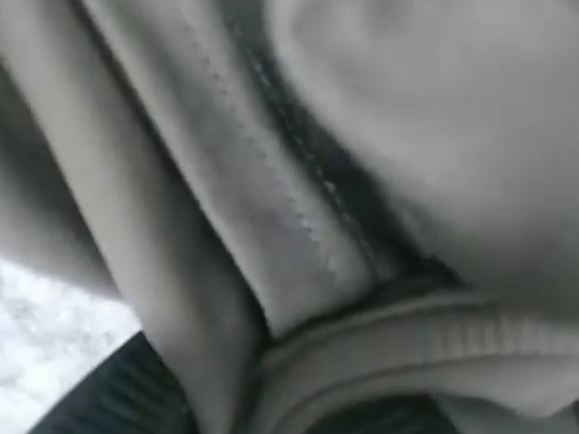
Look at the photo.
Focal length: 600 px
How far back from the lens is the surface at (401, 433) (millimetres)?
90 millimetres
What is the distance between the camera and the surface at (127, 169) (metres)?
0.112 metres
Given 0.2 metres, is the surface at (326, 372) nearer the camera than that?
yes
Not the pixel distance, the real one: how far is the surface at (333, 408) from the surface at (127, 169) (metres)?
0.056 metres
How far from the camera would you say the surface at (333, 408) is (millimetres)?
101 millimetres
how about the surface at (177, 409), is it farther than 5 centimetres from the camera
yes
